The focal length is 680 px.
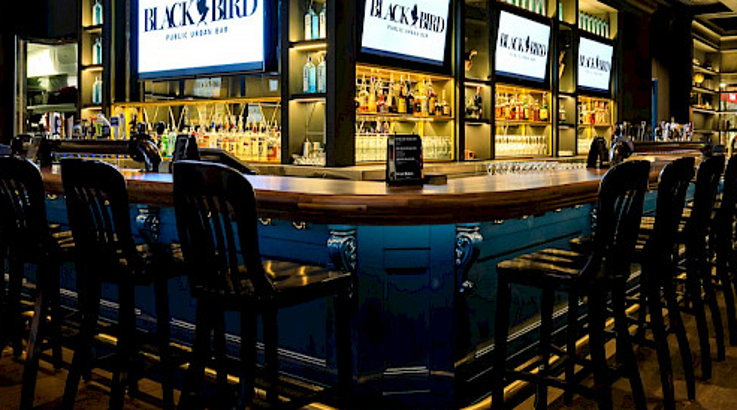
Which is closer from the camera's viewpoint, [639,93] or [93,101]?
[93,101]

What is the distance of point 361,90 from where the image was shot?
5.55 metres

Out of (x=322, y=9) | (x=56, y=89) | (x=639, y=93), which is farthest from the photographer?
(x=639, y=93)

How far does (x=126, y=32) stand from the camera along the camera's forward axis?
660cm

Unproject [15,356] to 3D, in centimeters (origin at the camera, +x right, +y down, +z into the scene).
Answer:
(-174, 74, 370)

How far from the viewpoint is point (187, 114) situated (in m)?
6.54

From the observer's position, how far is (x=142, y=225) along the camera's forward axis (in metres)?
3.42

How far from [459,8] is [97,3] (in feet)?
11.8

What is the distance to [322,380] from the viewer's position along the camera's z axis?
2668 millimetres

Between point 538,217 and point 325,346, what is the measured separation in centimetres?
108

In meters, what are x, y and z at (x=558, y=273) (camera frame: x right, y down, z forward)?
(0.64, 0.23, 2.26)

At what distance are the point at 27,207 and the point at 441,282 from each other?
165 centimetres

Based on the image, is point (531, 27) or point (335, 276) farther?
point (531, 27)

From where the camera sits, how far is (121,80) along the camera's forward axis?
6680 millimetres

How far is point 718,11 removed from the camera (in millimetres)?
10693

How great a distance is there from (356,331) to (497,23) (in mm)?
4574

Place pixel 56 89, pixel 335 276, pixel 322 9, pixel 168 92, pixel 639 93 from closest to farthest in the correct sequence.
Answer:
pixel 335 276 → pixel 322 9 → pixel 168 92 → pixel 56 89 → pixel 639 93

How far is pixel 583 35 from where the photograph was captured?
7.99 m

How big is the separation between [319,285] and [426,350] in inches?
23.6

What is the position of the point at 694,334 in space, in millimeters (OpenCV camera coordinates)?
(1850, 734, 3732)

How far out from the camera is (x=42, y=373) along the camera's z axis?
139 inches

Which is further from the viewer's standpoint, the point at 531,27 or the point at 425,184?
the point at 531,27

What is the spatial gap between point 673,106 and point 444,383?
31.2 feet
